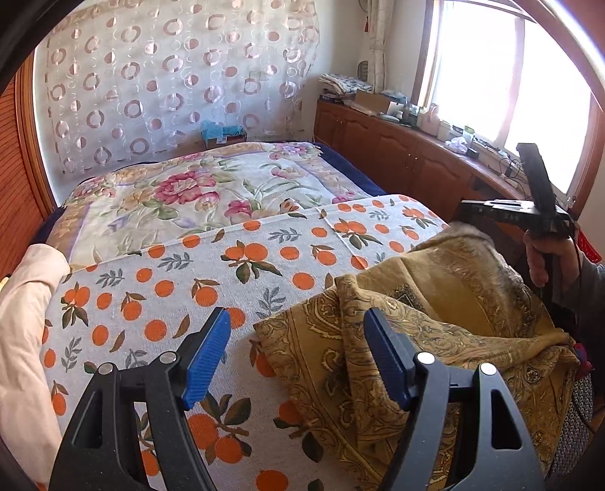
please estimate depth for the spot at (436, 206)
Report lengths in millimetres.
1203 millimetres

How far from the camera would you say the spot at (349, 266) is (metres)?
0.244 metres

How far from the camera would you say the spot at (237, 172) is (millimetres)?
948 millimetres

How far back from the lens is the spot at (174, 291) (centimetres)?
19.2 centimetres

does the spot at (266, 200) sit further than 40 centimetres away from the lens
yes

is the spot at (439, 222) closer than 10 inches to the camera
no

